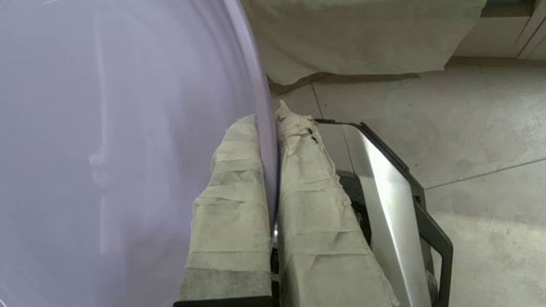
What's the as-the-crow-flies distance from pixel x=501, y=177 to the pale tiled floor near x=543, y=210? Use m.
~0.101 metres

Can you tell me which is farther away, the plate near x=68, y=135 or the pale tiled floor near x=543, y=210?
The pale tiled floor, it's more distant.

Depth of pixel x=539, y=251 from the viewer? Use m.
Around 0.977 metres.

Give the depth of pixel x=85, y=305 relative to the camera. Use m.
It's roughly 0.174 metres from the lens.

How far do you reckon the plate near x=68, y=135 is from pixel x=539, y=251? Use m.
The distance is about 1.052 metres.

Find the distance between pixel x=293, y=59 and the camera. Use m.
Estimated at 0.833 metres.

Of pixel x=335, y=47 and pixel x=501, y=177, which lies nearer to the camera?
Pixel x=335, y=47, I think.

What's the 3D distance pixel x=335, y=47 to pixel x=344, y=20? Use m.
Close to 0.089 metres.

